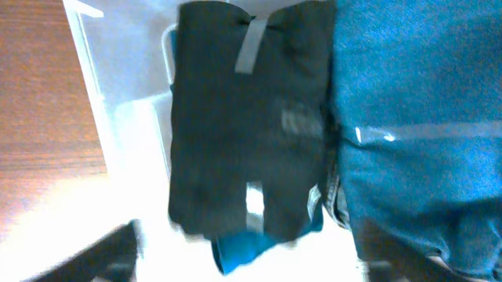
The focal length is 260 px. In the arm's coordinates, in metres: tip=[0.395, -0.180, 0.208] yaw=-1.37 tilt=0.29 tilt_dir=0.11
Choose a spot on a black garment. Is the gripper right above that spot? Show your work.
Black garment: at (248, 138)
Spot straight below the gripper: (247, 166)
Offset right in the picture ≈ 0.000 m
Offset up in the picture ≈ 0.020 m
Picture right, in the arm's axes = (cos(yaw), sin(yaw)) = (cos(-1.37), sin(-1.37)) = (0.199, -0.980)
Picture up, in the arm's axes = (-sin(yaw), cos(yaw)) = (0.980, 0.199)
Move = offset right * picture right + offset up * picture up = 0.000 * (0.199, -0.980) + 0.020 * (0.980, 0.199) = (0.020, 0.004) m
Target = tip + move = (0.395, -0.180) + (0.020, 0.004) = (0.415, -0.176) m
Distance to move = sqrt(0.020^2 + 0.004^2) = 0.02040 m
Lined up (within 0.02 m)? 0.02040 >= 0.02, so no
